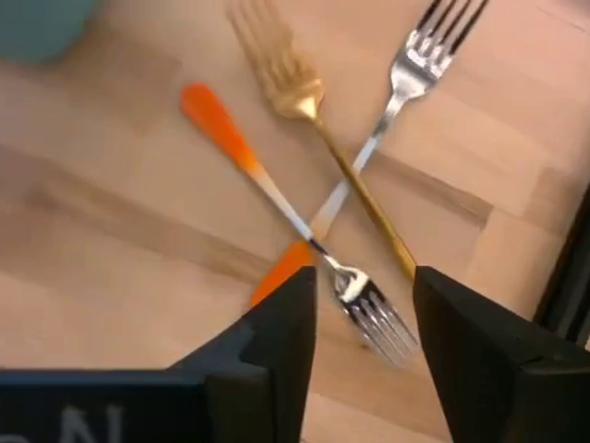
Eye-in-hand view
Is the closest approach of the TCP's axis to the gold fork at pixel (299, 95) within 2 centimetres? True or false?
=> false
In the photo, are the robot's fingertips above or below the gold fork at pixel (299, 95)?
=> below
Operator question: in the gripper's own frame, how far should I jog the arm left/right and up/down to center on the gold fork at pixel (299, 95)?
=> left: 3.0 centimetres, up: 4.2 centimetres
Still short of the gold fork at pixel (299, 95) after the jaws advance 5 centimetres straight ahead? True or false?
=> true
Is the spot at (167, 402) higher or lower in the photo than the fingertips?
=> lower
